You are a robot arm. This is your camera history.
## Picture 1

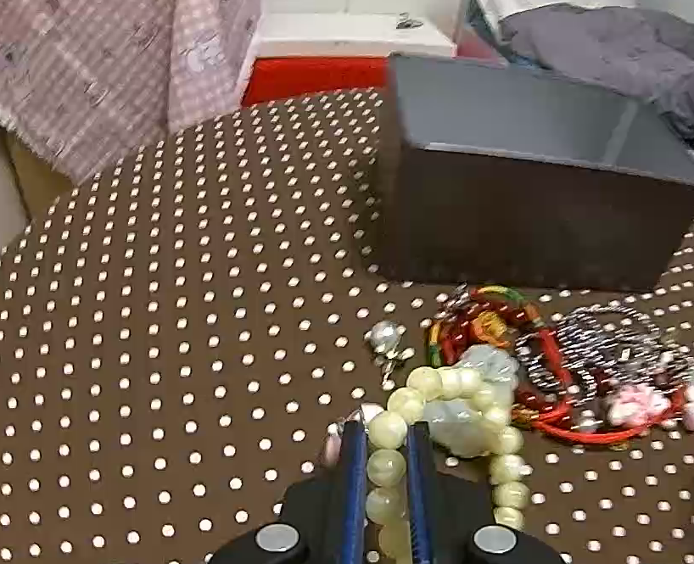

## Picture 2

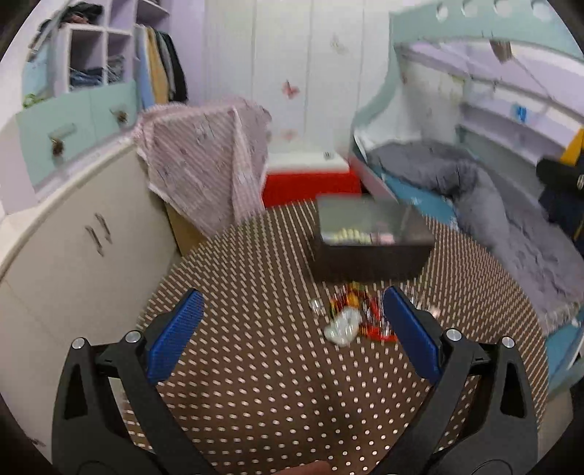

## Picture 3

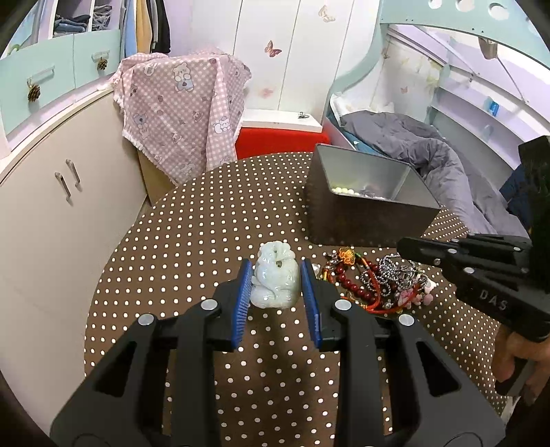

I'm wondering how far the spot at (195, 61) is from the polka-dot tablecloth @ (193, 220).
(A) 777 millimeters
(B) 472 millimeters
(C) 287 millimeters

A

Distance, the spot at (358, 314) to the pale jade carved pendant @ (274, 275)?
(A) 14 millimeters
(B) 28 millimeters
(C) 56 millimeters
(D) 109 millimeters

C

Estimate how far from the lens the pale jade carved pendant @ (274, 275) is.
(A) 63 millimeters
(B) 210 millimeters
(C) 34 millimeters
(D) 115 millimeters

D

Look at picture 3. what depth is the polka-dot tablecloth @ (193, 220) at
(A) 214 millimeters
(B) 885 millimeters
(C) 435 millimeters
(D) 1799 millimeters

A

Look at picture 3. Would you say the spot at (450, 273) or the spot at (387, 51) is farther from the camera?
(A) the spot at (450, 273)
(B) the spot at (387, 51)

B

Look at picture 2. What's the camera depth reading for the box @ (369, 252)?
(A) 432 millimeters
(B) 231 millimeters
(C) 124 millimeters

B

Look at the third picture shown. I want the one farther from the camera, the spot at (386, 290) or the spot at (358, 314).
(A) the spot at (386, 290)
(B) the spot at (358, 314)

A

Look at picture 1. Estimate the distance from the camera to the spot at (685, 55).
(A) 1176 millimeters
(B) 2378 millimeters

A

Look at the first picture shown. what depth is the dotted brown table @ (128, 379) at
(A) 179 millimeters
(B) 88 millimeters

A

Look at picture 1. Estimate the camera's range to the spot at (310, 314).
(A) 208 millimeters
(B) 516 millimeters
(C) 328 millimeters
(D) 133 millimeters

A

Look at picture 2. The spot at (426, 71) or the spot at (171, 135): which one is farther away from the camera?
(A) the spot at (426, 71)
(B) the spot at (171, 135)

A

